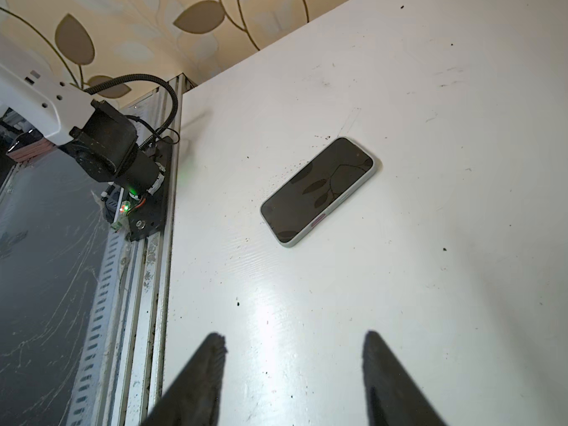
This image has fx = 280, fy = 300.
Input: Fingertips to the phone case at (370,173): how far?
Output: Looks like 272 mm.
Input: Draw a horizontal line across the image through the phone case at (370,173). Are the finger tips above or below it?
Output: In the image, the finger tips are below the phone case at (370,173).
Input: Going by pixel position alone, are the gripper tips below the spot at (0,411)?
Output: No.
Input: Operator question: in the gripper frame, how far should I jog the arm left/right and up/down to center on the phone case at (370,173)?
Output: It's 98 mm to the right and 50 mm down.
